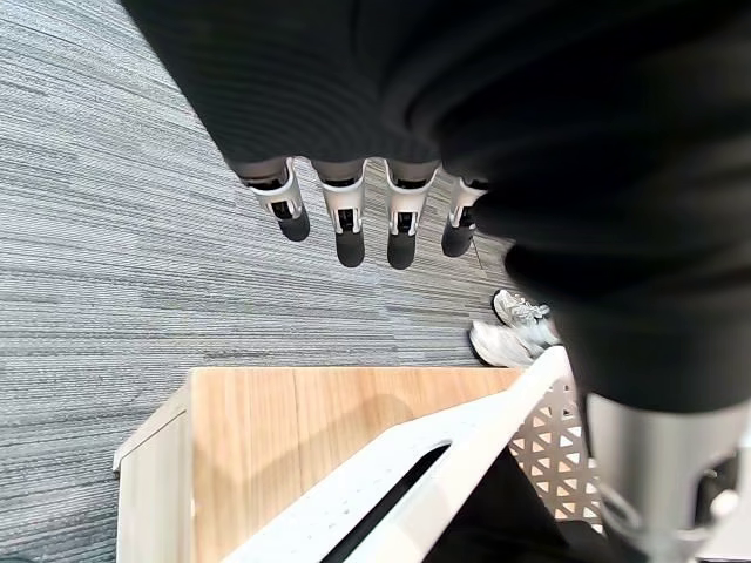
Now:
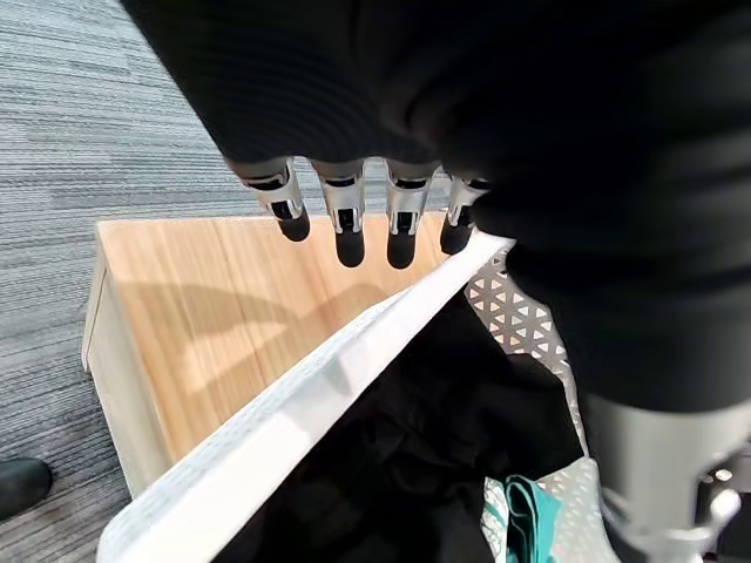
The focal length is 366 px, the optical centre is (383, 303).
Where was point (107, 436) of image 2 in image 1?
[111, 548]
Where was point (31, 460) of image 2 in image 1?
[28, 561]
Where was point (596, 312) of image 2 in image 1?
on the gripper
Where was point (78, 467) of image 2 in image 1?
out of view
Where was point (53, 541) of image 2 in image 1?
out of view
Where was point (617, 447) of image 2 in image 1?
on the gripper
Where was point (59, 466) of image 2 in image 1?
out of view
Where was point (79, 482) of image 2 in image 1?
out of view
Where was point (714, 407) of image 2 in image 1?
on the gripper
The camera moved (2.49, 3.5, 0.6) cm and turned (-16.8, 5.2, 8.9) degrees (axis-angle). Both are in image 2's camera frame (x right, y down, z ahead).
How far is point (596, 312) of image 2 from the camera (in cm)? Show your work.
In image 1: it moves with the camera, so can't triangulate
Estimated depth: about 6.4 cm
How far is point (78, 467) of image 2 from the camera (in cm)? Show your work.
In image 1: out of view, so can't triangulate
Estimated depth: about 43.4 cm
